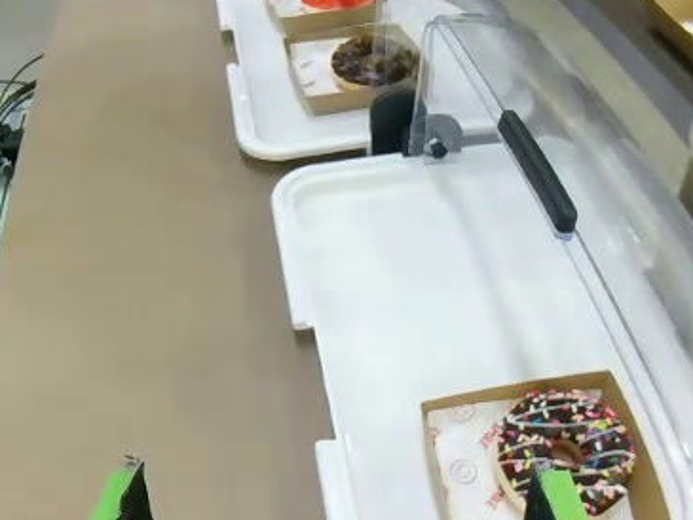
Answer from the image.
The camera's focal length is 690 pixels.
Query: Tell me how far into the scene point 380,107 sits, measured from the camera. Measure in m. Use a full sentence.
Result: Seen from the camera, point 380,107 lies at a depth of 0.631 meters.
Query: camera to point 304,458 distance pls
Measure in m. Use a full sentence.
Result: Point 304,458 is at a depth of 0.467 meters.
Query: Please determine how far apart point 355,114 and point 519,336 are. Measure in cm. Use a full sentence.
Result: A straight line from point 355,114 to point 519,336 would be 30.4 centimeters long.
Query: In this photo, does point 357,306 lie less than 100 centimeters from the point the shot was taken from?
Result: yes
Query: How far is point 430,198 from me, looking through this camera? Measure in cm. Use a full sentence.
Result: The depth of point 430,198 is 62.3 centimeters.
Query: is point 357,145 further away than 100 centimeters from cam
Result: no
